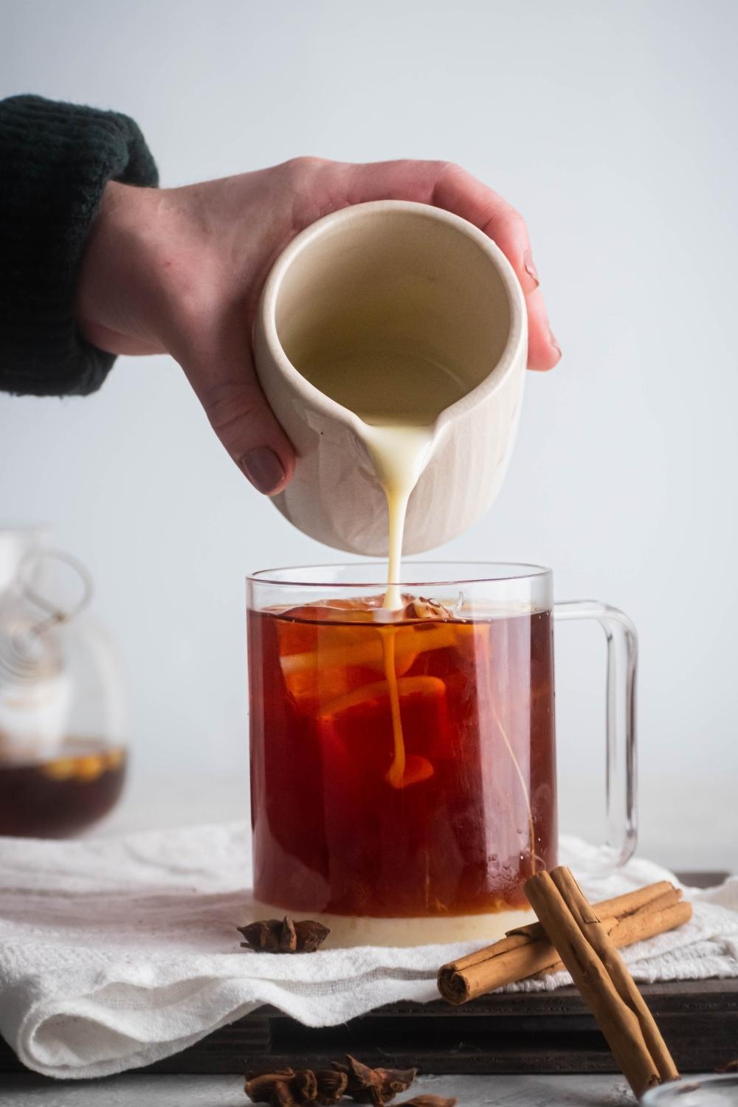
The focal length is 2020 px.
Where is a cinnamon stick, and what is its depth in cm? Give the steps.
Location: (545, 956)
Edges: (438, 987), (680, 900)
Size in the image = sqrt((680 - 438)^2 + (987 - 900)^2) = 257 px
Physical size ≈ 6.6 cm
Distance from the camera = focal length * physical size / size in the image = 2020 * 6.6 / 257 = 51.9 cm
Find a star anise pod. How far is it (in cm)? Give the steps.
Location: (283, 936)
Edges: (243, 936), (330, 932)
Size in the image = sqrt((330 - 243)^2 + (936 - 932)^2) = 87 px
Physical size ≈ 2.3 cm
Distance from the camera = focal length * physical size / size in the image = 2020 * 2.3 / 87 = 53.4 cm
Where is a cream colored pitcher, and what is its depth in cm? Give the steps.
Location: (394, 360)
Edges: (384, 553), (394, 201)
Size in the image = sqrt((394 - 384)^2 + (553 - 201)^2) = 352 px
Physical size ≈ 10.0 cm
Distance from the camera = focal length * physical size / size in the image = 2020 * 10.0 / 352 = 57.4 cm
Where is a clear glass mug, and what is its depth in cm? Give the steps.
Location: (417, 745)
Edges: (358, 945), (467, 562)
Size in the image = sqrt((467 - 358)^2 + (945 - 562)^2) = 398 px
Physical size ≈ 10.7 cm
Distance from the camera = focal length * physical size / size in the image = 2020 * 10.7 / 398 = 54.3 cm
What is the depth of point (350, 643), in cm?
54.0
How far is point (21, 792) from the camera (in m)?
0.77
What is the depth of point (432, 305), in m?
0.59
